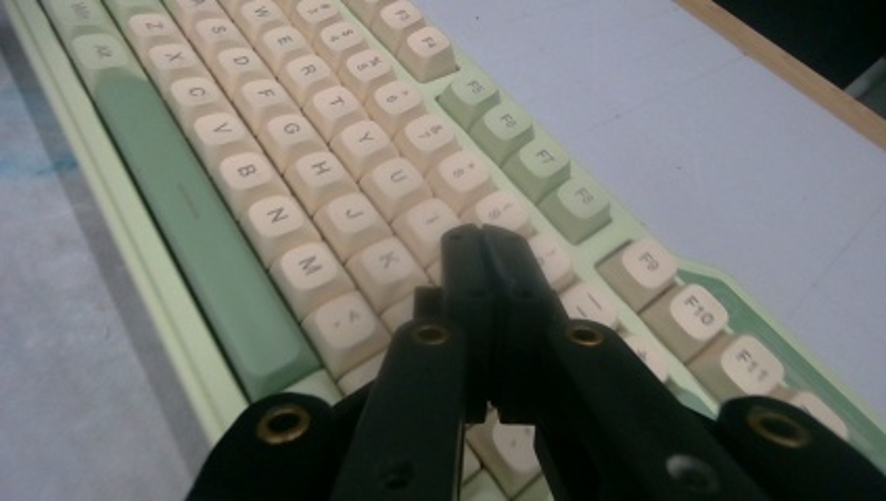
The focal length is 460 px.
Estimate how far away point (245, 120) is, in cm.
15.2
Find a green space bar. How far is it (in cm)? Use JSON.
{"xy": [255, 328], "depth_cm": 11.1}
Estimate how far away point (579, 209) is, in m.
0.144
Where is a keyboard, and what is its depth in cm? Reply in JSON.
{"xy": [297, 136], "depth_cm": 14.4}
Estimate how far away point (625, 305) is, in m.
0.136
